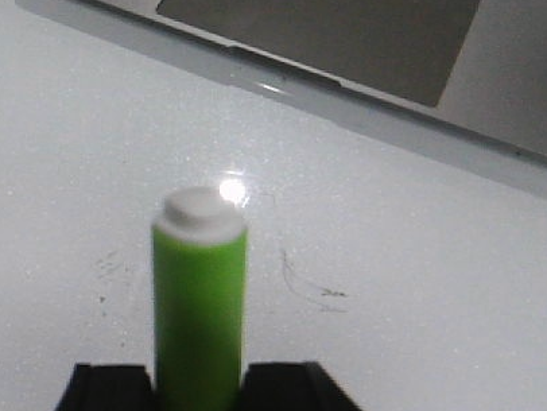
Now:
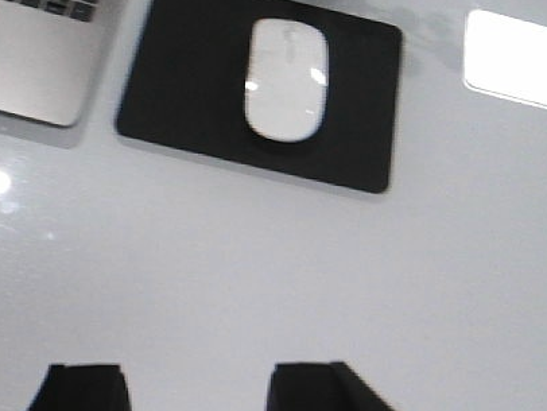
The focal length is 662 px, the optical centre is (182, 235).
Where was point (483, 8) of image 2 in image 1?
out of view
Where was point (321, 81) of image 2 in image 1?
out of view
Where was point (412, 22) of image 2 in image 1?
out of view
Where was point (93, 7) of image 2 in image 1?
out of view
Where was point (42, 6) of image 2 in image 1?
out of view
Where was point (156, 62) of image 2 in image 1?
out of view
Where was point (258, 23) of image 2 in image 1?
out of view
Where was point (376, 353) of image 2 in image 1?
out of view
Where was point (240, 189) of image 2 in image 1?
out of view
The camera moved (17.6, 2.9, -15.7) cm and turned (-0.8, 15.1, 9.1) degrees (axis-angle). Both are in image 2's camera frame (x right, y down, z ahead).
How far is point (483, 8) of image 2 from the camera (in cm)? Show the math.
Same point in image 1: out of view, so can't triangulate
Depth by eye ≈ 58.4 cm
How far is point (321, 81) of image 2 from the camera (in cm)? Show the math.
Same point in image 1: out of view, so can't triangulate
Depth by eye ≈ 49.3 cm
